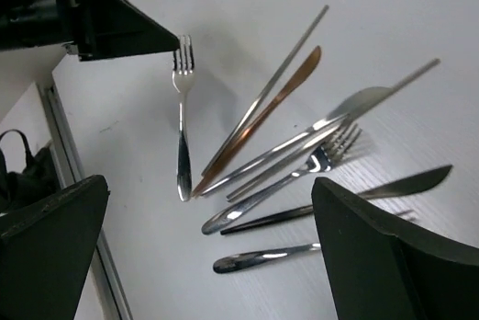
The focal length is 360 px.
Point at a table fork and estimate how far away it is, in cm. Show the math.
Location: (183, 77)
Opposite edges: (183, 36), (183, 200)
Size in the image = 200 − 36 = 164 px
True size ≈ 17.7 cm
Distance = focal length × true size ÷ size in the image = 360 × 17.7 ÷ 164 = 38.9 cm
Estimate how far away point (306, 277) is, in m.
0.31
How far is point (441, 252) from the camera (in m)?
0.07
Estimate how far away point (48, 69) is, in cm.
73.0
